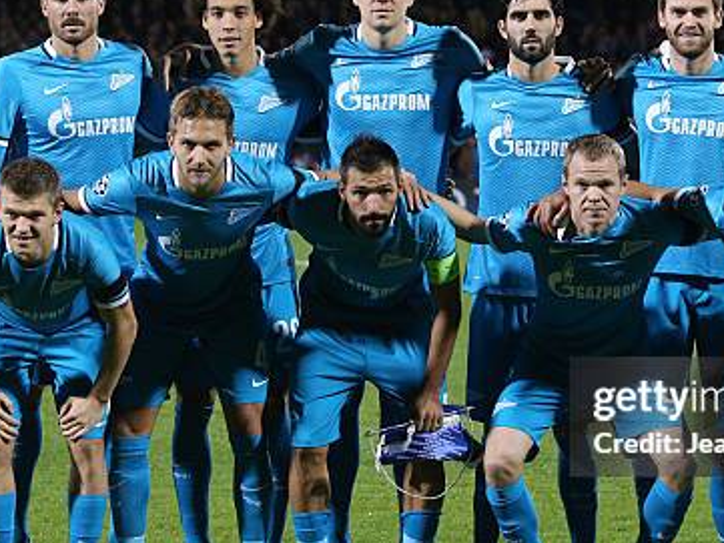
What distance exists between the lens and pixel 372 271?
1415cm

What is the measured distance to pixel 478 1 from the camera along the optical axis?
70.7 m

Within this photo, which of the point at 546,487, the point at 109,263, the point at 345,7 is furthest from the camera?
the point at 345,7

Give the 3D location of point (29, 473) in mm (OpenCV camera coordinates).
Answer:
(-1292, 786, 15557)

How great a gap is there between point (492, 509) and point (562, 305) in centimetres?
78

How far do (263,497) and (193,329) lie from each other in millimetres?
697

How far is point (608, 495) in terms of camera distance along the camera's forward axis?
18771 millimetres

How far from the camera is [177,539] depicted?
16.6m

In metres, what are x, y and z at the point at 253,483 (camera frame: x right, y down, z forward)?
(-0.39, 0.77, 14.58)

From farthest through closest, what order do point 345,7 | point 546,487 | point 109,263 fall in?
point 345,7 > point 546,487 > point 109,263

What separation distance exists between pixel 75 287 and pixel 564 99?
7.17ft

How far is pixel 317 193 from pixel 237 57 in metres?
1.73

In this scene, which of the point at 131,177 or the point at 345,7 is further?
the point at 345,7

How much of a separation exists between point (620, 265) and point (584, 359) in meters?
0.39

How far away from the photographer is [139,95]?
51.6 ft

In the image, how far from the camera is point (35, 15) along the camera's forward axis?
230ft

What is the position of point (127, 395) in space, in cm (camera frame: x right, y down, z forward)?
(-84, 45, 1436)

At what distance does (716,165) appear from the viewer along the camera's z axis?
48.5ft

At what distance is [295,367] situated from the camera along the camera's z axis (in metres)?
14.3

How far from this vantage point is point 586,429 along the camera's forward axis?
14.3 metres

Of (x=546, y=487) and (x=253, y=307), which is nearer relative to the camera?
(x=253, y=307)

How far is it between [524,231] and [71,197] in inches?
64.3

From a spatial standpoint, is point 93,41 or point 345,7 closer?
point 93,41
